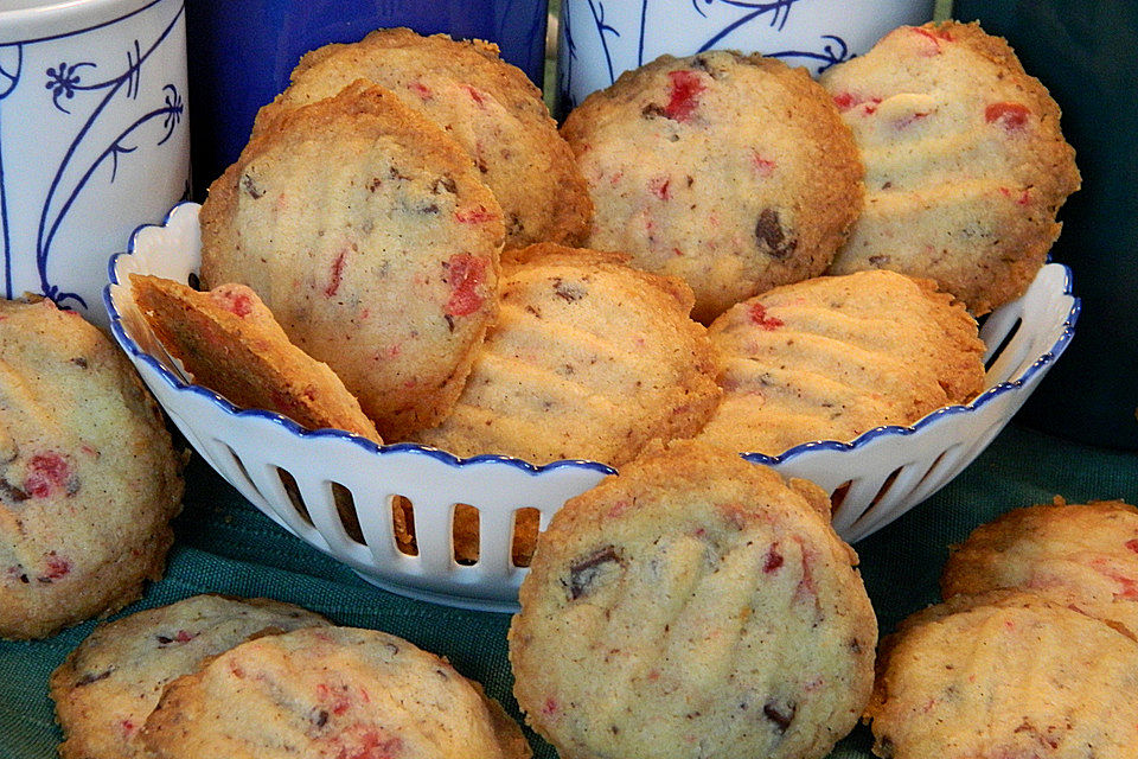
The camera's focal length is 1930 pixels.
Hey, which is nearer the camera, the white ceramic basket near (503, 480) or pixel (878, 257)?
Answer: the white ceramic basket near (503, 480)
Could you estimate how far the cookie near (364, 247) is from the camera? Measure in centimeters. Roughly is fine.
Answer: roughly 39 centimeters
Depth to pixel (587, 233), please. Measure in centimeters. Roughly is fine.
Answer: roughly 44 centimeters
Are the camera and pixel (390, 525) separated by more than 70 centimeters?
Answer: no
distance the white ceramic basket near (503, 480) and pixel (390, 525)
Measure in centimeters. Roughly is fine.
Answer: roughly 3 centimeters
